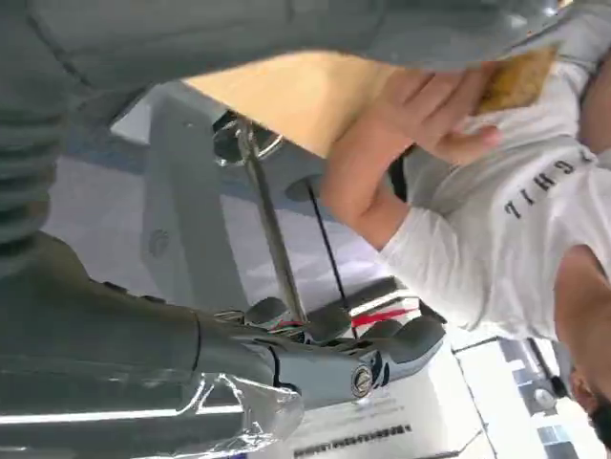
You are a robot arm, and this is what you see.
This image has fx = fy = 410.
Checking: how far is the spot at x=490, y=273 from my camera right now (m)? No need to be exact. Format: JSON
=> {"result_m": 0.6}
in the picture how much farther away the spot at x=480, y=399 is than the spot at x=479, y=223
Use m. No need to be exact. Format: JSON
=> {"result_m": 4.5}
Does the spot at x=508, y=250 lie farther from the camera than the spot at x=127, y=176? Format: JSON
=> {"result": false}
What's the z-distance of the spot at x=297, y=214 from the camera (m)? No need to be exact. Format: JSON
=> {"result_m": 2.8}
